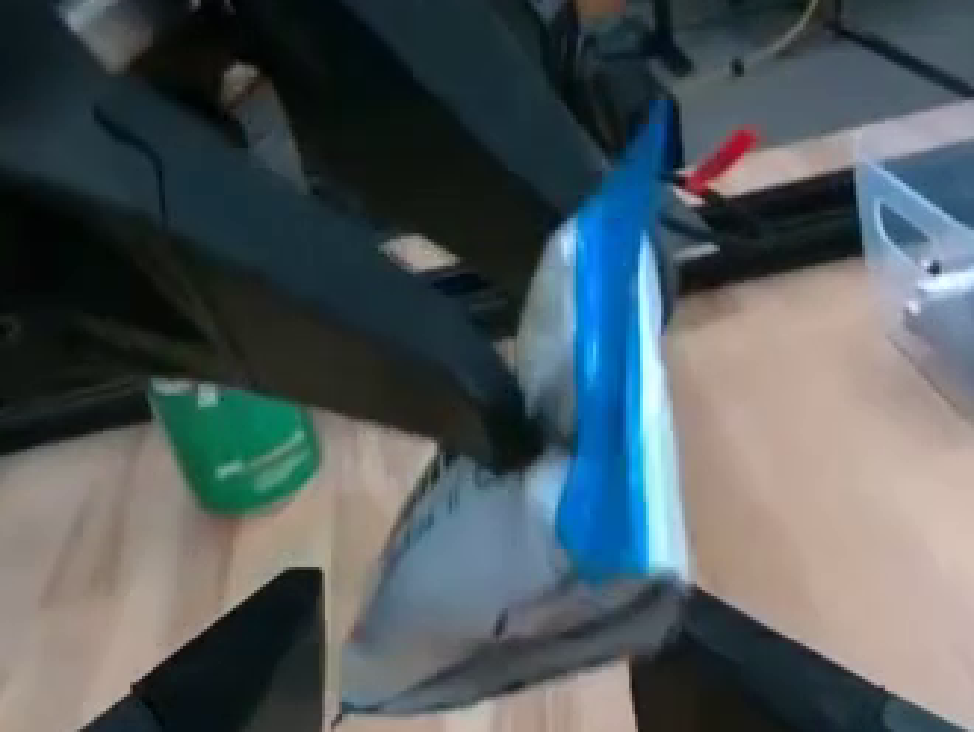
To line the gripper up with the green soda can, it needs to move 8.1 cm to the left.
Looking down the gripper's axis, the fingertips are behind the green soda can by 29.2 cm.
